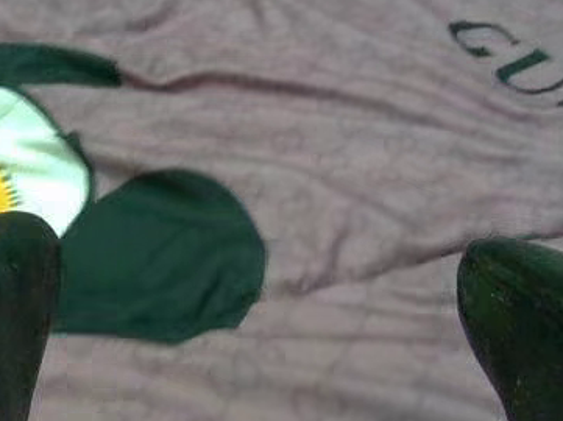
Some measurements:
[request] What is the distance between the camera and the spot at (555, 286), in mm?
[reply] 81
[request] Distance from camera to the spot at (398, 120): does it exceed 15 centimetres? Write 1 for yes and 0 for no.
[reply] 1
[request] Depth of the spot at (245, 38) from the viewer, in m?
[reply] 0.408
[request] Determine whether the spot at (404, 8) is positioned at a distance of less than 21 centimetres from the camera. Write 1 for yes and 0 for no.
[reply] 0
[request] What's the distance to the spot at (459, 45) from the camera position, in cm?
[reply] 42.8
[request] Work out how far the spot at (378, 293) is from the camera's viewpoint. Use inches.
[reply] 9.9
